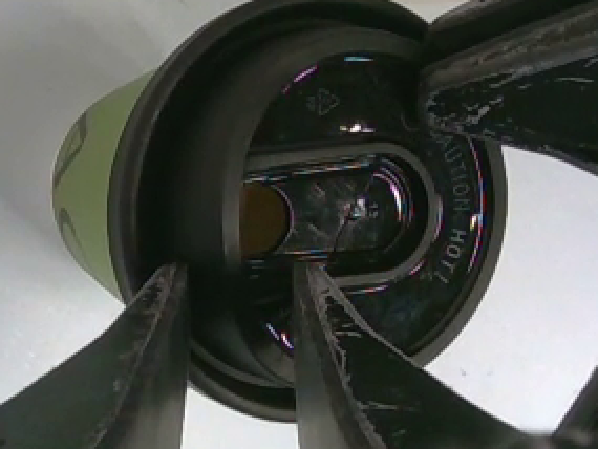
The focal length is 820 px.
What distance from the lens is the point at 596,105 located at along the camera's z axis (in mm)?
146

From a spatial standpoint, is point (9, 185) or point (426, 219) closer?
point (426, 219)

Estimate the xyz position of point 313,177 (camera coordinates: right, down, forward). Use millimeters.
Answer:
(3, -9, 157)

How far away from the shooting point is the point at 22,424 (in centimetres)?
7.8

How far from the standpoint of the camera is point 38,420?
0.079 meters

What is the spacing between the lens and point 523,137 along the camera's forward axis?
0.157 meters

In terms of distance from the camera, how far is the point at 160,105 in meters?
0.152

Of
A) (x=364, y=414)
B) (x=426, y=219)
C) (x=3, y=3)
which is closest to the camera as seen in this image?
(x=364, y=414)

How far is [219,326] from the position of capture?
0.148 meters

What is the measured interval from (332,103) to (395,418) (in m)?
0.086

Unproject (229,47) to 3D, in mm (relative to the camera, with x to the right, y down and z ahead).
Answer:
(-13, -34, 155)

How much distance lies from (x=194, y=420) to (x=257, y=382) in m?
0.128

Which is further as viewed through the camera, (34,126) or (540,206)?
(540,206)

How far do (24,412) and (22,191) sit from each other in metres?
0.173

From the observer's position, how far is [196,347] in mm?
152

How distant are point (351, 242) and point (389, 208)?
0.034ft

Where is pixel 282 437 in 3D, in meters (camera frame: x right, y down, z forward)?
(-0.006, 0.076, 0.298)

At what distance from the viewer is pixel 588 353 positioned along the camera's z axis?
384 millimetres

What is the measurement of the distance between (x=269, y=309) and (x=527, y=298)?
0.231 metres

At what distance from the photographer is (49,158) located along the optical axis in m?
0.247

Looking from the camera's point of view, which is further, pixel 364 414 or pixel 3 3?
pixel 3 3

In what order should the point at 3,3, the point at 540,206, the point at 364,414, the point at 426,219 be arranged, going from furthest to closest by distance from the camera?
the point at 540,206, the point at 3,3, the point at 426,219, the point at 364,414

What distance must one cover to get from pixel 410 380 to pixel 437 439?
1.9 cm
